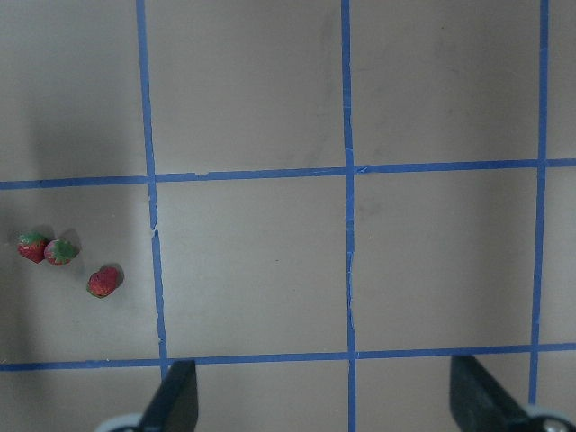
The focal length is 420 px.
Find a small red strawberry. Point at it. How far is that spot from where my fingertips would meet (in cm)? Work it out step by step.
Where the fingertips would meet: at (320, 367), depth ~ 16.0 cm
Small red strawberry: at (32, 243), depth ~ 49.8 cm
Ahead = object depth - fingertip depth = 49.8 - 16.0 = 33.8 cm
Right of the fingertips ~ -31.9 cm
Down from the fingertips ~ -2.7 cm
Total distance = sqrt(ahead**2 + right**2 + down**2) = sqrt(33.8**2 + (-31.9)**2 + (-2.7)**2) = 46.6 cm
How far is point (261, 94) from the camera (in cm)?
50.3
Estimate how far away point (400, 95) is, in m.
0.504
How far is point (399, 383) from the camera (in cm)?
54.8
